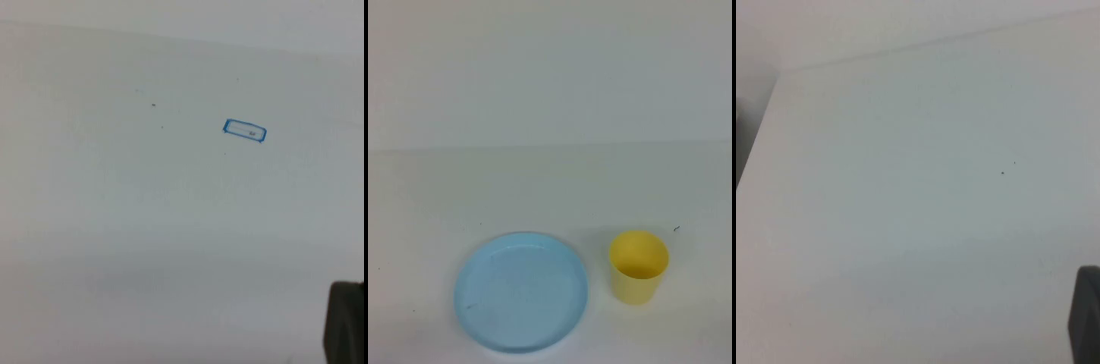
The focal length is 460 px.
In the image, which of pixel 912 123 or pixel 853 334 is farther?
pixel 912 123

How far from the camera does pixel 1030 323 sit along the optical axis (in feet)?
0.913

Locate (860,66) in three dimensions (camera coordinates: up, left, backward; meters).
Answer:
(0.154, 0.076, -0.621)

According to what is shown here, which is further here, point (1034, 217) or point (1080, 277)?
point (1034, 217)

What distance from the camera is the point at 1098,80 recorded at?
0.461 meters

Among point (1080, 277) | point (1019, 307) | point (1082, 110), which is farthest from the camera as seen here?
point (1082, 110)

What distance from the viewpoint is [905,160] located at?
0.437 m

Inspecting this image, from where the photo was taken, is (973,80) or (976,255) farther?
(973,80)

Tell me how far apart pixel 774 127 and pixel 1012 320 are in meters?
0.378

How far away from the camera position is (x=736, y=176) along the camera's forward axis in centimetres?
76.0

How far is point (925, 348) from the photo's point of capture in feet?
0.929

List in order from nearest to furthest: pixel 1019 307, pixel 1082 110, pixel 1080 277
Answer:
pixel 1080 277
pixel 1019 307
pixel 1082 110

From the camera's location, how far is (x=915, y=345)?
0.939 ft

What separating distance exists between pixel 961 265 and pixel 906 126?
20.1 centimetres

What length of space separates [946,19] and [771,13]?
223mm

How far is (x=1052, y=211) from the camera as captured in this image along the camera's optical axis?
0.342 m

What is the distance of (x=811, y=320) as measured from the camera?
32.0 cm

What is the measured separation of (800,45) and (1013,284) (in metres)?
0.466

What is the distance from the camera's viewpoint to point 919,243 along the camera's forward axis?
13.80 inches

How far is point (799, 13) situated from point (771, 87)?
0.118 meters

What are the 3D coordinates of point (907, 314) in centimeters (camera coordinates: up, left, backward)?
(-8.8, 0.7, -30.4)

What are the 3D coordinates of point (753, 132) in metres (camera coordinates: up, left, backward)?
(0.075, 0.246, -0.709)
